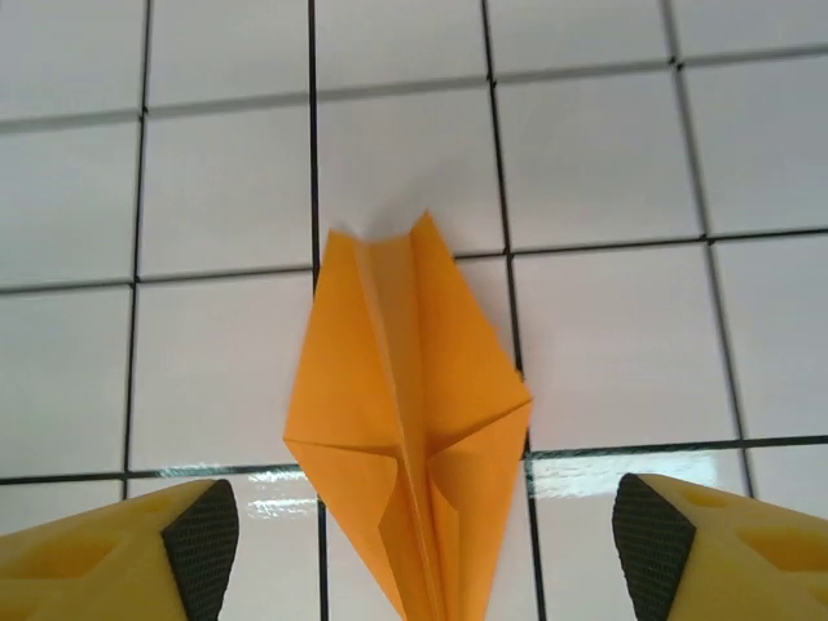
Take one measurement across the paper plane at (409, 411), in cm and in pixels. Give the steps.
True size ≈ 16.5 cm
Opposite edges: (377, 582), (443, 238)
Apparent size = √((443 − 377)² + (582 − 238)²) = 350 px
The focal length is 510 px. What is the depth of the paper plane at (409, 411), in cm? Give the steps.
Distance = focal length × true size / apparent size = 510 × 16.5 / 350 = 24.0 cm
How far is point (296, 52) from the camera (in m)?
0.291
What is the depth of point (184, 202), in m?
0.279
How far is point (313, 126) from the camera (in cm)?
28.2
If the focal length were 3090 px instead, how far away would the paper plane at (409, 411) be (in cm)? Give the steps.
Distance = focal length × true size / apparent size = 3090 × 16.5 / 350 = 145.7 cm
